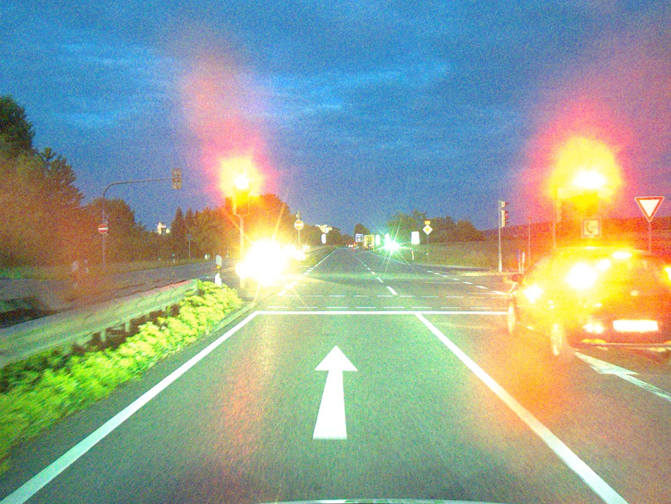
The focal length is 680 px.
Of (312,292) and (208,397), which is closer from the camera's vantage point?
(208,397)

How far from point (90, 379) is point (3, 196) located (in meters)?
39.0

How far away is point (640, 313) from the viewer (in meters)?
8.26

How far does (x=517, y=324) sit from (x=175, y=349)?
5518 millimetres

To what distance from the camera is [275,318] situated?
1378 cm

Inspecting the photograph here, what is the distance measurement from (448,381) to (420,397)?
30.9 inches

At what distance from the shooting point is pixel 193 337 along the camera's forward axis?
1004 centimetres

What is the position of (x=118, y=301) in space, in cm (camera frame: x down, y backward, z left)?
(60, -881, 279)

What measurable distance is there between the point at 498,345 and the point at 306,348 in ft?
9.73

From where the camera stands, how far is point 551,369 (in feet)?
26.9

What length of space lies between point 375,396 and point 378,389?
11.3 inches

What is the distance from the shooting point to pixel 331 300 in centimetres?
1827

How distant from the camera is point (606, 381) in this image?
7589 millimetres

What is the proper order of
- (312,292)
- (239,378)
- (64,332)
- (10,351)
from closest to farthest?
(10,351) → (64,332) → (239,378) → (312,292)

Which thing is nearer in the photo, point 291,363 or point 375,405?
point 375,405

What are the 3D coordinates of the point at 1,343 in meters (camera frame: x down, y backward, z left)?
(0.71, -5.65, 2.75)

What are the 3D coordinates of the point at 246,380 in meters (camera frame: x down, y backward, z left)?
(1.35, -7.50, 0.98)

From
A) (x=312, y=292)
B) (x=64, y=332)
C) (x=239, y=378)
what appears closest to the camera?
(x=64, y=332)

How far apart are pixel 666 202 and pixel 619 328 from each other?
46.1 ft

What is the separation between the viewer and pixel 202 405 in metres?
6.35

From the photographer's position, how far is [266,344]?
1026 centimetres

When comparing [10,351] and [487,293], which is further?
[487,293]

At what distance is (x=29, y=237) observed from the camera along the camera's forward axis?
41.6 meters
